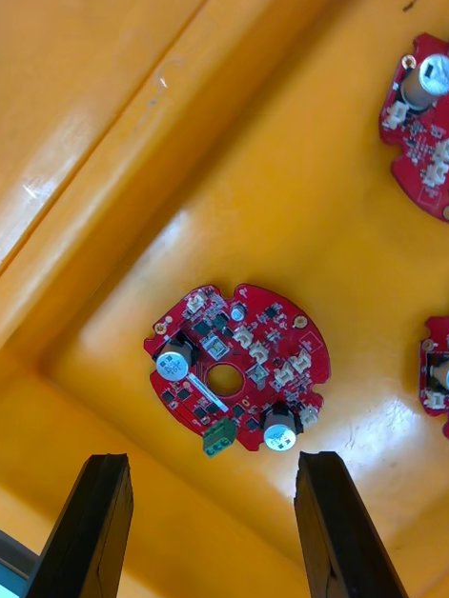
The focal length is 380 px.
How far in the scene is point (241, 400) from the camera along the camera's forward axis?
0.198 m

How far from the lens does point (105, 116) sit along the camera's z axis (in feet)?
0.376

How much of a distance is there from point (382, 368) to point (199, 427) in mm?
104

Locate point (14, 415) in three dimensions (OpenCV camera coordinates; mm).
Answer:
(-98, 55, 173)

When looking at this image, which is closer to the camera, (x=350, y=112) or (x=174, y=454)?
(x=350, y=112)

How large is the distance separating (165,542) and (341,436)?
107 millimetres

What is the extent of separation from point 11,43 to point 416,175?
0.195 meters

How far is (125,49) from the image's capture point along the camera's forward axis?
11.1 cm

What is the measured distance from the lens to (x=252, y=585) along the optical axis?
198 mm

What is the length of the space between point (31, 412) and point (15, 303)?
0.078 meters

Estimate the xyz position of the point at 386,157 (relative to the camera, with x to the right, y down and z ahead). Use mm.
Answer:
(78, -68, 178)

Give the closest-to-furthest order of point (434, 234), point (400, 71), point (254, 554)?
point (400, 71), point (434, 234), point (254, 554)

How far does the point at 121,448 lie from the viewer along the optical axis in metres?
0.204

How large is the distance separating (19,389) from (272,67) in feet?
0.638

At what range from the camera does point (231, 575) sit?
19.3 cm

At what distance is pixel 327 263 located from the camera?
0.190 meters

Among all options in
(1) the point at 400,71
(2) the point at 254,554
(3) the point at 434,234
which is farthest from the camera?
(2) the point at 254,554

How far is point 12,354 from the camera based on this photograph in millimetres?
147

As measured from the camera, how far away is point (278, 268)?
7.49 inches

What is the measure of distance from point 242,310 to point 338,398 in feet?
0.255

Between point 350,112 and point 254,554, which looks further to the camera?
point 254,554

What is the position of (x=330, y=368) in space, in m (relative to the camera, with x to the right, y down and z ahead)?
(0.056, 0.037, 0.202)

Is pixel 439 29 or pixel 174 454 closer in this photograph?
pixel 439 29
